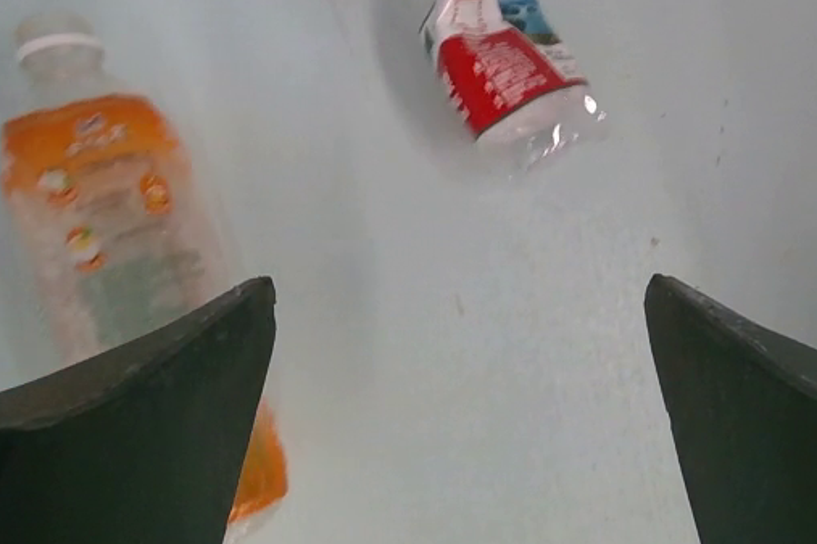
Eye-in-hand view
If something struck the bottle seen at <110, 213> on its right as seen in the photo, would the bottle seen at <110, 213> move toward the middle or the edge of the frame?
the edge

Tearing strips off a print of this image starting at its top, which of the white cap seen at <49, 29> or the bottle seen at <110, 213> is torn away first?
the white cap

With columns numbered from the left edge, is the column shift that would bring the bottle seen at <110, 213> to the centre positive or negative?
positive

